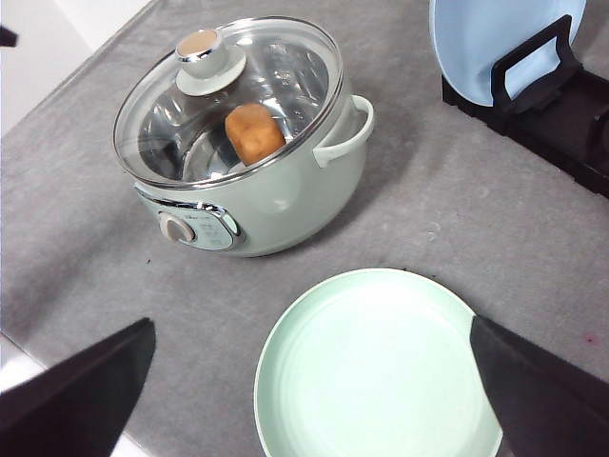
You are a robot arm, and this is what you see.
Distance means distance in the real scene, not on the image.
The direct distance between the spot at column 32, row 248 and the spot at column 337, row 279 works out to 44.3 cm.
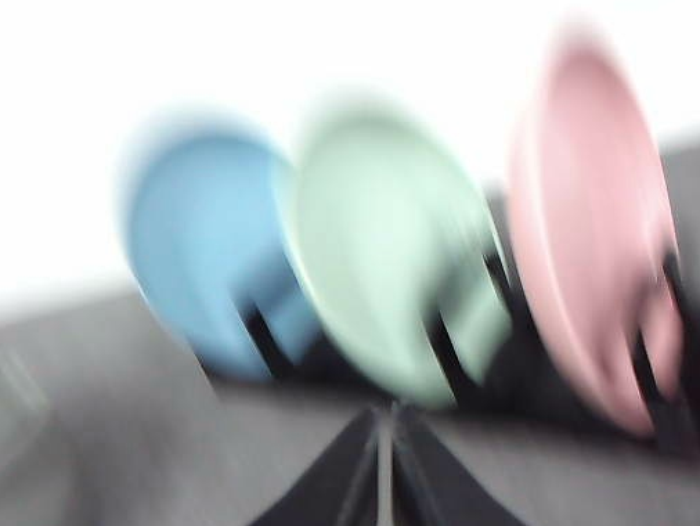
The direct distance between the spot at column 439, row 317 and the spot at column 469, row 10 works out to 40.3 cm.
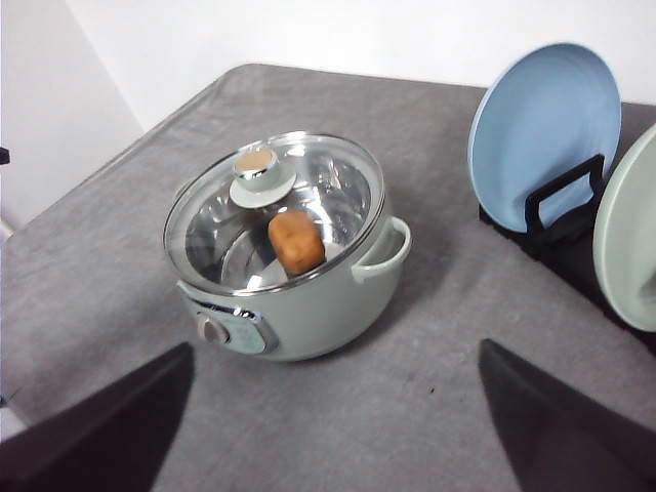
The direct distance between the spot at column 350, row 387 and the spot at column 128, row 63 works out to 129.4 cm.
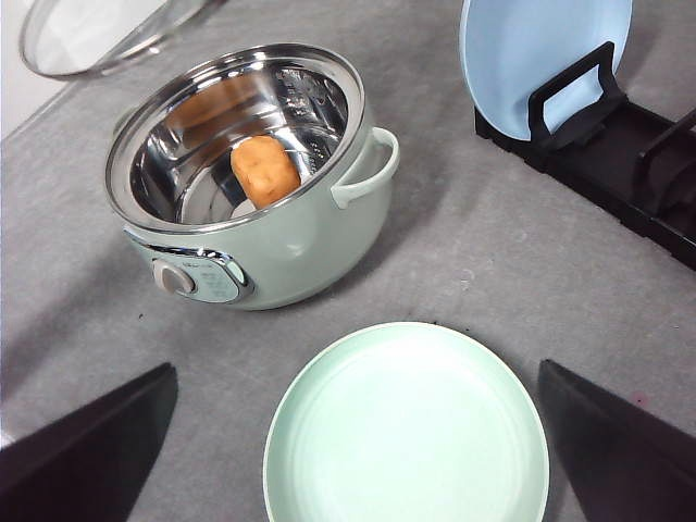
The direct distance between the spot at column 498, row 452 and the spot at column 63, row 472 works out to 32.5 cm.
